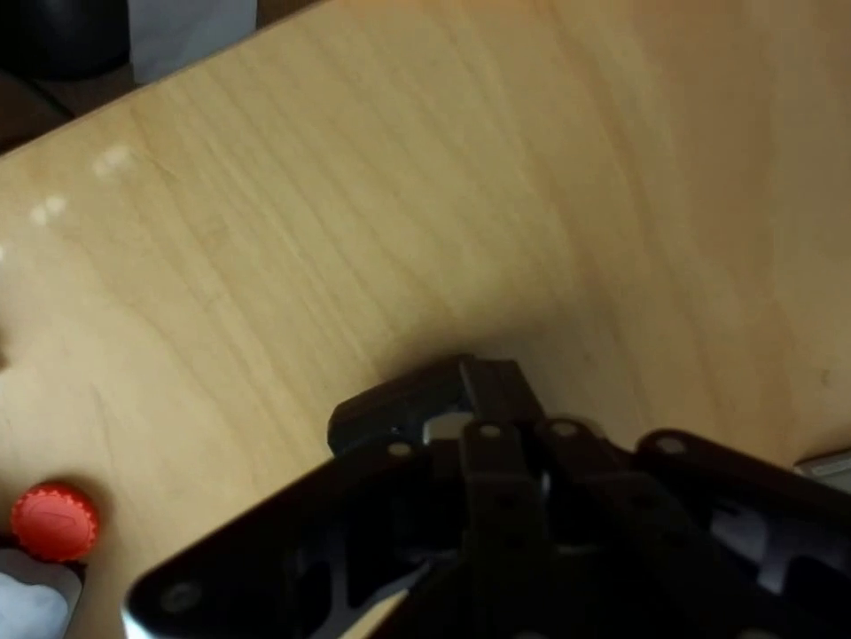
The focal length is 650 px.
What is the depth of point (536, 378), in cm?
22.2
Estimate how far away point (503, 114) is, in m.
0.196
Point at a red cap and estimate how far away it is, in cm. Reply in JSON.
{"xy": [55, 522], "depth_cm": 24.2}
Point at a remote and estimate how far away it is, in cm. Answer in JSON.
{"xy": [386, 408], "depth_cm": 20.0}
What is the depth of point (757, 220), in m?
0.203
